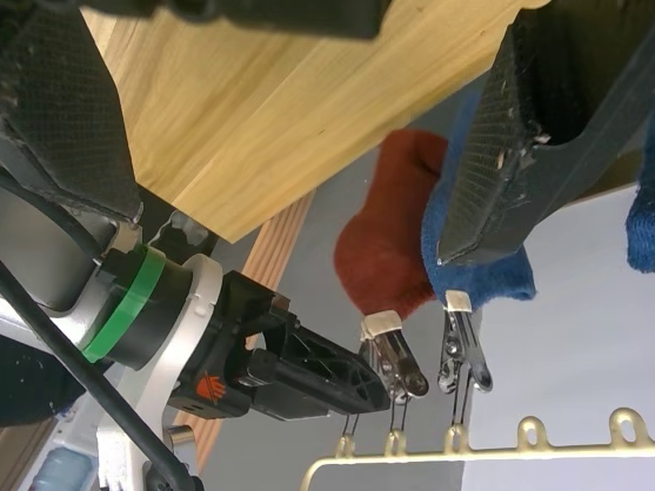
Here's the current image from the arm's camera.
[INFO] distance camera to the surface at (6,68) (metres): 0.064
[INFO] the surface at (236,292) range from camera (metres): 0.194
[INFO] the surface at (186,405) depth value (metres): 0.187
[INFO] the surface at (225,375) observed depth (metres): 0.182
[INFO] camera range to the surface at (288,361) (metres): 0.183
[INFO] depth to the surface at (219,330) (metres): 0.183
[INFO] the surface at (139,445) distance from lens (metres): 0.137
